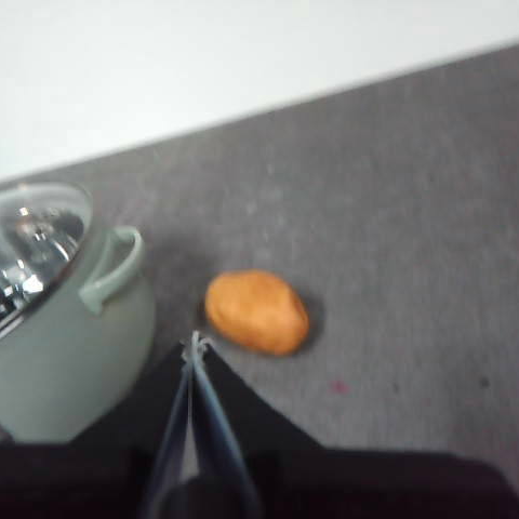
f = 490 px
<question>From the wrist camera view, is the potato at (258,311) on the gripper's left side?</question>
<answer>No.</answer>
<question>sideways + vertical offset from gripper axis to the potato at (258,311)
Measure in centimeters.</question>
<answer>right 4.6, down 9.4</answer>
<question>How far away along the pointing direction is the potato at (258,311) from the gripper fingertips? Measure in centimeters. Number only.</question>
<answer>20.4</answer>
